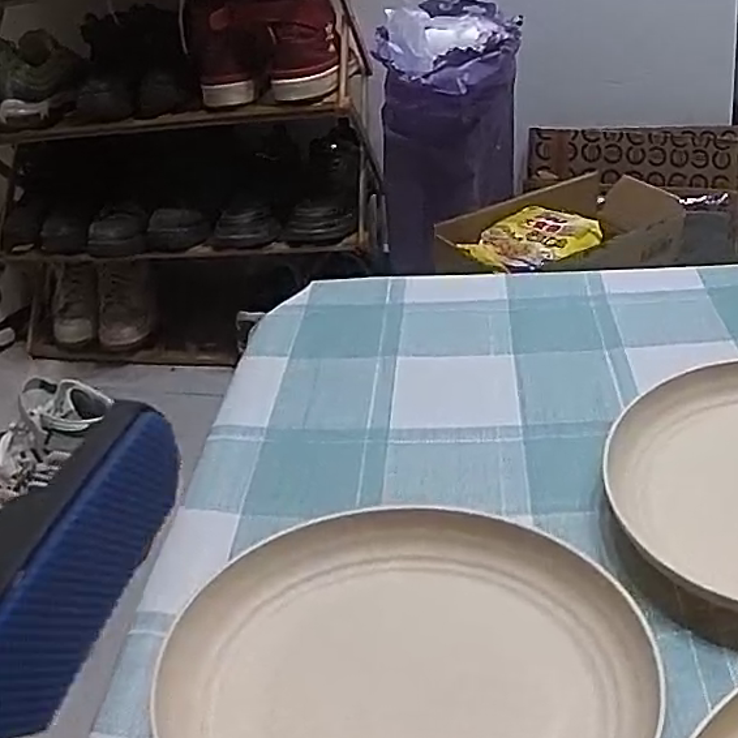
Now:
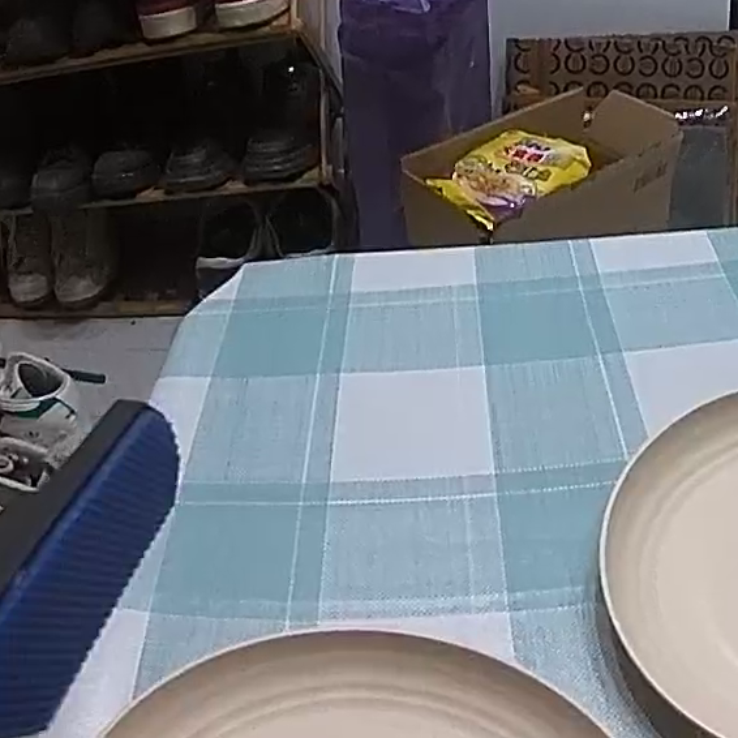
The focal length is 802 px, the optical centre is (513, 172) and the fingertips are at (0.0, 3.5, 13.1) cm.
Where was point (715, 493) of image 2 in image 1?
[699, 435]
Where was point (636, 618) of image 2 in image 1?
[637, 515]
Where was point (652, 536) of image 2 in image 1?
[647, 460]
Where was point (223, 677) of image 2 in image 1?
[302, 549]
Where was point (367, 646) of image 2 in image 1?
[421, 524]
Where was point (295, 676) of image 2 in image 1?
[360, 549]
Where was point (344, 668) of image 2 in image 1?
[401, 543]
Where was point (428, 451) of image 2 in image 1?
[468, 409]
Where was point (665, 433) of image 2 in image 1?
[654, 390]
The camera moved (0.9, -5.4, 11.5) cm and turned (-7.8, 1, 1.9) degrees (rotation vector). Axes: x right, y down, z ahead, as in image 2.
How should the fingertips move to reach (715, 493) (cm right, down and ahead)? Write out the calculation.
Same point in image 1: (699, 435)
Lens distortion: large, but it mostly cancels out here
With the camera's turn undone = (699, 435) rotated by (7.8, -1, -1.9) degrees = (685, 312)
Parallax in y = 312 - 493 = -181 px
Pixels from centre = 312 - 172 = 140 px
Depth = (focal length * move down - pixels from centre * move ahead) / parallax = (802 * (-5.4) - 140 * 11.5) / (-181) = (-4330.8 - 1610) / (-181) = -5940.8 / (-181) = 32.8 cm
Right of the camera ≈ 9.0 cm
Down from the camera ≈ 14.2 cm
Offset = (right, down, depth) - fingertips = (9.0, 14.2, 32.8) - (0.0, 3.5, 13.1) = (9.0, 10.7, 19.7) cm
Would closing now pinch that exact spot? no
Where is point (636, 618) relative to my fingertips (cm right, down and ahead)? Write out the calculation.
Same point in image 1: (637, 515)
Lens distortion: too large to triangulate
Estimated depth ≈ 26.5 cm
Right of the camera ≈ 4.6 cm
Down from the camera ≈ 16.7 cm
Offset = (right, down, depth) - fingertips = (4.6, 16.7, 26.5) - (0.0, 3.5, 13.1) = (4.6, 13.2, 13.4) cm
Would closing now pinch that exact spot? no
